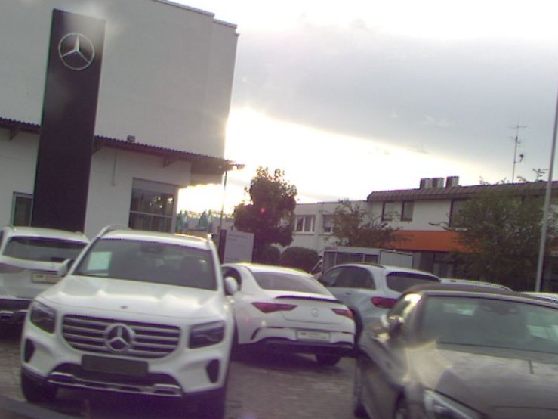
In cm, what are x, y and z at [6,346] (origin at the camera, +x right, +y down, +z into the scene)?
(-365, 176, 966)

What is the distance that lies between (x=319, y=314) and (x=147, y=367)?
495 centimetres

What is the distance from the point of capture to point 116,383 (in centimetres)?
578

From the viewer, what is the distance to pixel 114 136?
29.3m

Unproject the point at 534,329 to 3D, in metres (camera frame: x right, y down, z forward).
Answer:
(2.31, 1.05, 6.83)

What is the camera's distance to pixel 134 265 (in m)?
8.39

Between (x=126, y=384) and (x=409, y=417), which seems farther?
(x=126, y=384)

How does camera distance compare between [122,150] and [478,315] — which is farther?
[122,150]

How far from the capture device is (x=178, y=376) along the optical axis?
5899 millimetres

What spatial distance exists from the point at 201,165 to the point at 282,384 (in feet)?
74.3

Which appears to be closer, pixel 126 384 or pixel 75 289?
pixel 126 384

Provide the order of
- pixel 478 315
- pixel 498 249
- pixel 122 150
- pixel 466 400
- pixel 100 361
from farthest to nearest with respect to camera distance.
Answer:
pixel 498 249 → pixel 122 150 → pixel 478 315 → pixel 100 361 → pixel 466 400

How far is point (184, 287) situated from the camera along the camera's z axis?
23.0 feet

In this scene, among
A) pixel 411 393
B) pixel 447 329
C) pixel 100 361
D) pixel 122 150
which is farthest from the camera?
pixel 122 150

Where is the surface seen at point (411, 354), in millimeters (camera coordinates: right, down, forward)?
(971, 1032, 5491)

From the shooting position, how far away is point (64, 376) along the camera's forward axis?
19.2 ft

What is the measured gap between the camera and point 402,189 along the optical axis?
52.0 metres

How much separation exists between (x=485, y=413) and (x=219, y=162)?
26.9 metres

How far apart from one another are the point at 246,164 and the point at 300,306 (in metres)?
20.4

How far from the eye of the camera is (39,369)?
5.92 metres

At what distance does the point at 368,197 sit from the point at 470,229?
1798 cm

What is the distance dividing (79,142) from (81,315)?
11.6 metres

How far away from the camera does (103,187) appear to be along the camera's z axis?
29.2 meters
